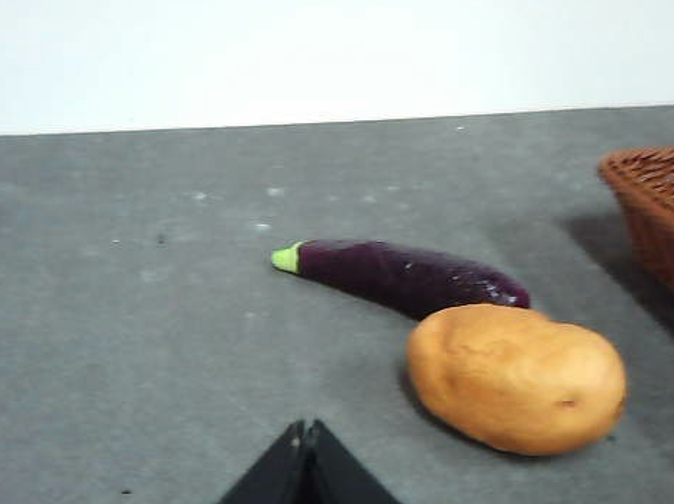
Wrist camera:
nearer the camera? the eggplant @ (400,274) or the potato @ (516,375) the potato
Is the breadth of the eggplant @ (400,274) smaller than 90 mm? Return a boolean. true
